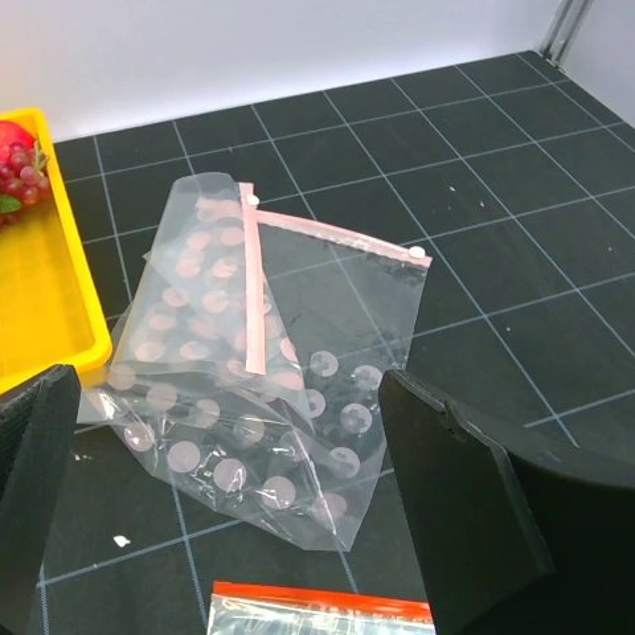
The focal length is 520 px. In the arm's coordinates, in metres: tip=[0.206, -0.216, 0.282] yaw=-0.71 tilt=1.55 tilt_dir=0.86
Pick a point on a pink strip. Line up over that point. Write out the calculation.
Pink strip: at (255, 331)
Spot straight below the gripper: (236, 583)
Gap right in the image ~ 0.019 m
Gap up in the image ~ 0.200 m
Image right, in the arm's axes = (cos(yaw), sin(yaw)) = (cos(-0.71), sin(-0.71)) = (0.758, -0.652)
Image up, in the arm's axes = (-sin(yaw), cos(yaw)) = (0.652, 0.758)
Move = gap right * image right + gap up * image up = 0.019 * (0.758, -0.652) + 0.200 * (0.652, 0.758) = (0.145, 0.139) m
Goal = tip + move = (0.206, -0.216) + (0.145, 0.139) = (0.351, -0.077) m
Distance to move = sqrt(0.145**2 + 0.139**2) = 0.201 m
Already lined up (within 0.02 m)? 0.201 >= 0.02, so no
